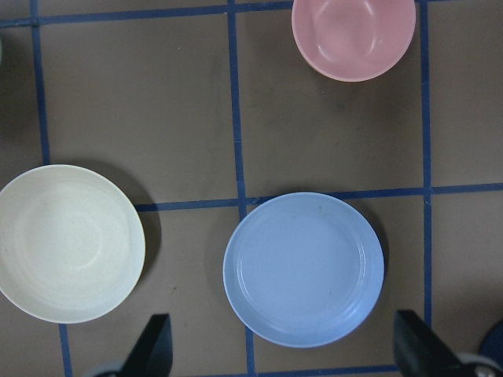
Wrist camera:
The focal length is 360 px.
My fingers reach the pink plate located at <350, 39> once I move eleven centimetres to the right, twenty-two centimetres up and thirty-one centimetres forward.
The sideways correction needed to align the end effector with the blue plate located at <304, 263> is five centimetres to the right.
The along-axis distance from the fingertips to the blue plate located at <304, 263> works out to thirty-one centimetres.
